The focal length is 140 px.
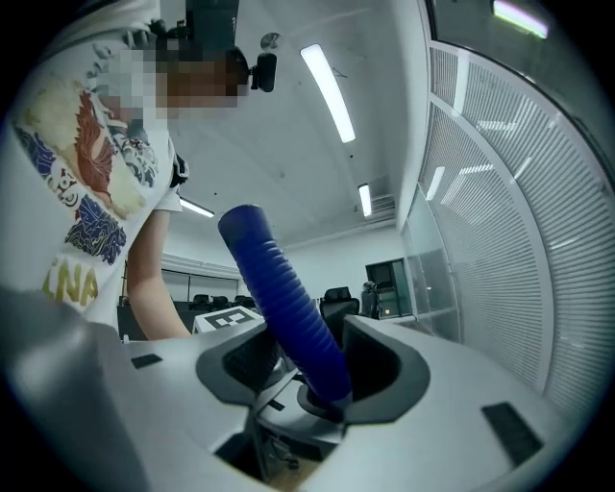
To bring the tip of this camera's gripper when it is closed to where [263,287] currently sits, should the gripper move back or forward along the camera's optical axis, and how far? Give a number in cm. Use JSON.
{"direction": "back", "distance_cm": 2.4}

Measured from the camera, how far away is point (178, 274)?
324.5cm

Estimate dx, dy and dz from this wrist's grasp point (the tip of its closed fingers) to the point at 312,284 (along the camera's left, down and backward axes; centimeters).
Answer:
(-5.2, 120.1, -477.9)

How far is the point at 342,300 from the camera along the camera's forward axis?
5.858ft

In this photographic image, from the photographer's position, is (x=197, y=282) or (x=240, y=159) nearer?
(x=240, y=159)

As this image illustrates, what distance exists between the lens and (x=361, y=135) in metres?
2.346

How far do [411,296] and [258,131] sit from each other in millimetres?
5507

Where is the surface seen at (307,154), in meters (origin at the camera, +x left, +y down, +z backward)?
(0.069, -1.868, -2.589)

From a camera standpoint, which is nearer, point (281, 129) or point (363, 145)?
point (281, 129)

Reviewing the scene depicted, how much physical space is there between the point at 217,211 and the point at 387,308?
5.945 m

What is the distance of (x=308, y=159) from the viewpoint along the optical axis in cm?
269.5

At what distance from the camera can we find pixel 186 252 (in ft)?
10.893

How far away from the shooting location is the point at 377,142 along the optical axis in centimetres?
247.3

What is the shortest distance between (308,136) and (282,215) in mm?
2567

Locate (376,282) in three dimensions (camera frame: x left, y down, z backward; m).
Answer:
(-2.070, 1.079, -4.370)

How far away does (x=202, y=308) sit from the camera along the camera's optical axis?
2.404m

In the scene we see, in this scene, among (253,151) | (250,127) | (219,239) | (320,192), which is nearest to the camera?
(250,127)

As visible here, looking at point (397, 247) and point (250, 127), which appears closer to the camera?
point (250, 127)

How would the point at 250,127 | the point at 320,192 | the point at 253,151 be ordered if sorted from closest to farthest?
the point at 250,127 < the point at 253,151 < the point at 320,192

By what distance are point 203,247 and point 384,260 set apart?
5.550m

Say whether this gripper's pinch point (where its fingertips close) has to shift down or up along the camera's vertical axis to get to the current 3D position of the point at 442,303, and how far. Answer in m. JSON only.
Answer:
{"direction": "down", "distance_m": 0.786}

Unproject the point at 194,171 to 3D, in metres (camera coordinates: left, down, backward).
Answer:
(2.456, -1.617, -2.360)

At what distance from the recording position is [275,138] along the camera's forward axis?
2176 millimetres

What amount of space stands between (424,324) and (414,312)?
99.0 cm

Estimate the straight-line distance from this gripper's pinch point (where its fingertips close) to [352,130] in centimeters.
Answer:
211.4

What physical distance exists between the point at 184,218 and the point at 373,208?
17.887 ft

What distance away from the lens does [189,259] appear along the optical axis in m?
3.338
